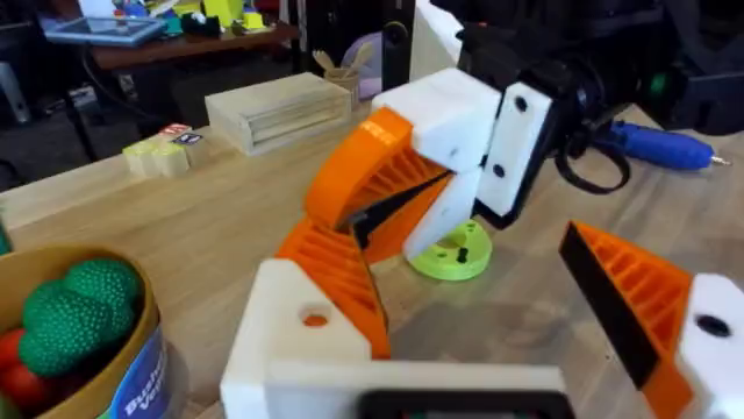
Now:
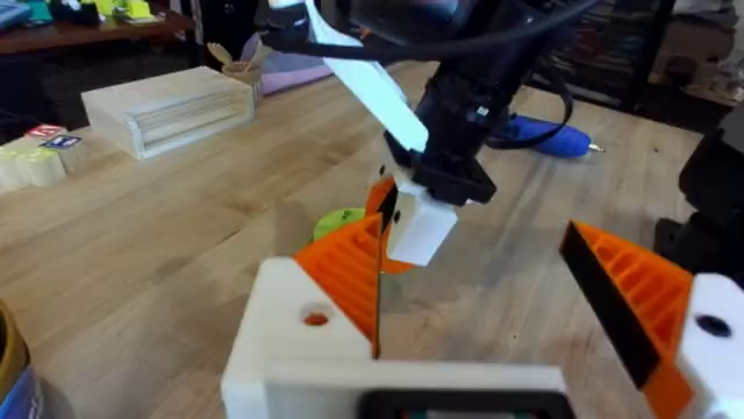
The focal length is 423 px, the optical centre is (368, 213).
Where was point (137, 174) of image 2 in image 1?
[246, 169]
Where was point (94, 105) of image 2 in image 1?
[214, 107]
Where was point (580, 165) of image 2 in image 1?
[699, 180]
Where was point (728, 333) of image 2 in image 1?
on the gripper
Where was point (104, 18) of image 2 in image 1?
[224, 29]
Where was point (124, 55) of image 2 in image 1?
[238, 62]
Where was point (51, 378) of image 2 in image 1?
[173, 340]
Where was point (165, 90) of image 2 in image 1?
[274, 94]
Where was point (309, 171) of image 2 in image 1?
hidden
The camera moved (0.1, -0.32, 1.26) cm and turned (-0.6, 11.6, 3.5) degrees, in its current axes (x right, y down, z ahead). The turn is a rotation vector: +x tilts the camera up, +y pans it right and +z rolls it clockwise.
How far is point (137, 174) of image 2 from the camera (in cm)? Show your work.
Same point in image 1: (246, 169)
Lens distortion: small
With the camera's turn undone = (246, 169) rotated by (0.6, -11.6, -3.5) degrees = (143, 171)
Disparity in x = 143 - 137 = 6 px, too small to triangulate
Estimated depth: about 50.9 cm
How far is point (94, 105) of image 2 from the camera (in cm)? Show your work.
Same point in image 1: (214, 107)
Lens distortion: small
With the camera's turn undone = (214, 107) rotated by (0.6, -11.6, -3.5) degrees = (100, 104)
Disparity in x = 100 - 94 = 6 px, too small to triangulate
Estimated depth: about 54.4 cm
